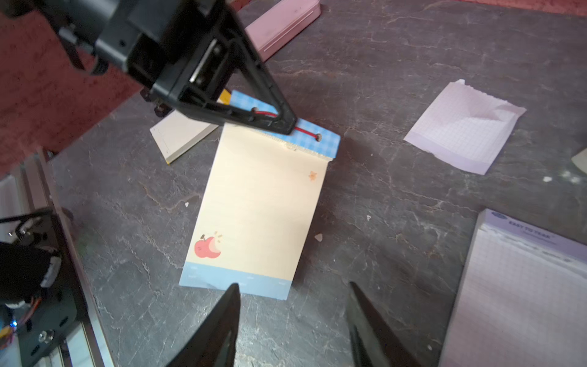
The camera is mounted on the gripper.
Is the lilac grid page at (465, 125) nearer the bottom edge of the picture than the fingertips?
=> No.
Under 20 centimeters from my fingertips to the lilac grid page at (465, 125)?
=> No.
